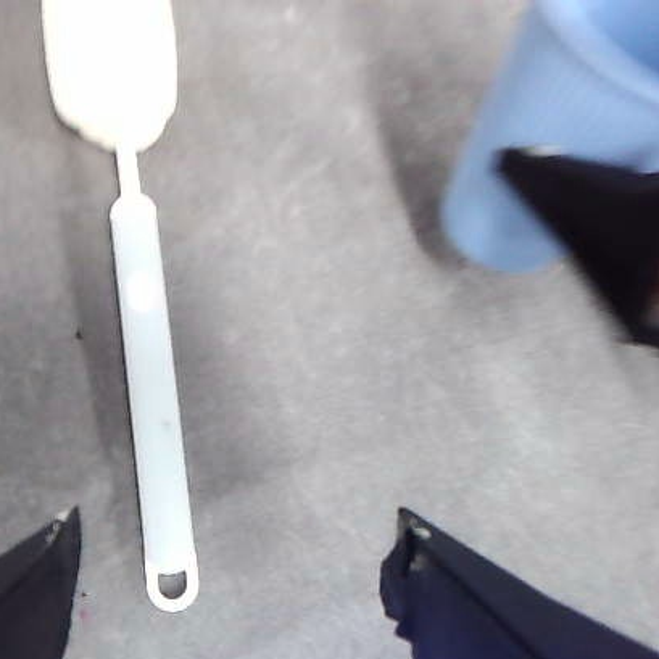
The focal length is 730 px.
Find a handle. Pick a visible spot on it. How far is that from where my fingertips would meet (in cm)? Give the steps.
Where the fingertips would meet: pixel (243, 563), depth ~ 12.3 cm
Handle: pixel (169, 555), depth ~ 27.4 cm
Ahead = object depth - fingertip depth = 27.4 - 12.3 = 15.1 cm
Right of the fingertips ~ -2.6 cm
Down from the fingertips ~ 3.3 cm
Straight-line distance = sqrt(ahead**2 + right**2 + down**2) = sqrt(15.1**2 + (-2.6)**2 + 3.3**2) = 15.7 cm
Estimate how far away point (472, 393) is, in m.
0.34
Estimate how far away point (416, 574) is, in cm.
10.9
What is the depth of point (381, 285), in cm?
35.0
